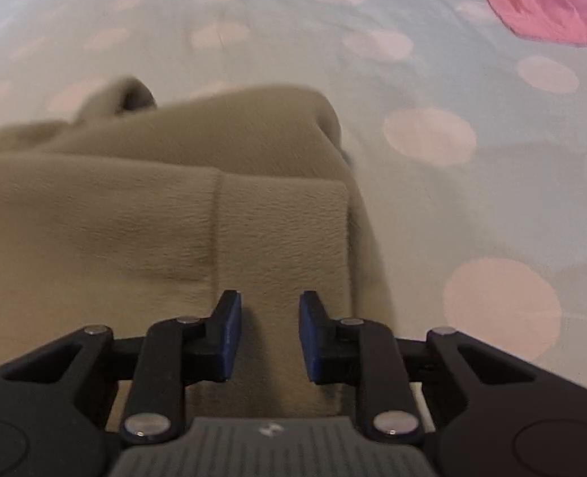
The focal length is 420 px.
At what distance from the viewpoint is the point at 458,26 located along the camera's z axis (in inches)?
16.18

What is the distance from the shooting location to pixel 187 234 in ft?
0.594

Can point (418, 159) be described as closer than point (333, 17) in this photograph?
Yes

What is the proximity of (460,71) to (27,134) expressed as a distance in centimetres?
37.6

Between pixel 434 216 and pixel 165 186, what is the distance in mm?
164

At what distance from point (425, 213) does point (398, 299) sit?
6.5 centimetres

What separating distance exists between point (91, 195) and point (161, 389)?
149mm

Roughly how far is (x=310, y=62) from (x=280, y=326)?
308 millimetres

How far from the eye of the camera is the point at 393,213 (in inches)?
10.32

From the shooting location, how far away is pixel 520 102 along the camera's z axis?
320mm

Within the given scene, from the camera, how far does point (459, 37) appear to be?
0.395 m

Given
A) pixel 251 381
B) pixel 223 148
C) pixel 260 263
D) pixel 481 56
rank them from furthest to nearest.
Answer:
pixel 481 56 > pixel 223 148 > pixel 260 263 > pixel 251 381

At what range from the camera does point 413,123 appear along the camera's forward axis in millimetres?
313

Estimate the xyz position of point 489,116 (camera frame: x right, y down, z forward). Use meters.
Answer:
(0.163, -0.097, 0.312)

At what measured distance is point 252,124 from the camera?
217 mm

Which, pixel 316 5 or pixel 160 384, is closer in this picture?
pixel 160 384

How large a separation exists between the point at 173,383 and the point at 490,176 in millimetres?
267

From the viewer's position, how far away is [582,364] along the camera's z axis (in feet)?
0.609

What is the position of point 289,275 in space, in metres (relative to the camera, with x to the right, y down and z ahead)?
(-0.002, 0.015, 0.176)

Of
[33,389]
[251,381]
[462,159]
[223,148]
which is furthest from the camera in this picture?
[462,159]

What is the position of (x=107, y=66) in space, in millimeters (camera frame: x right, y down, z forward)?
(-219, -199, 431)

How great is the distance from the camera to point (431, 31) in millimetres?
404

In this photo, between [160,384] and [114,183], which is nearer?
[160,384]
